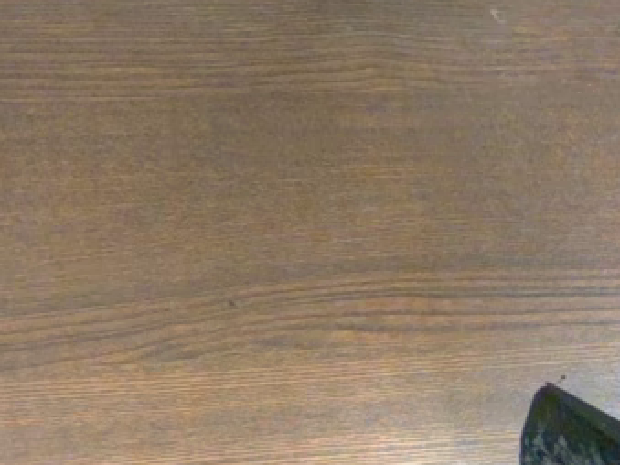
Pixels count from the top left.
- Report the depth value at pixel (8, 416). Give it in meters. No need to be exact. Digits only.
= 0.34
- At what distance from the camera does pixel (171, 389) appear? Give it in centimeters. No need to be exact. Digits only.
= 36
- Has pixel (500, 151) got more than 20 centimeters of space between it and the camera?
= yes
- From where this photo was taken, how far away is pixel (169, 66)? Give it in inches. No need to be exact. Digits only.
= 15
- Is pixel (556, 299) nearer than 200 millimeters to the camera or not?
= no
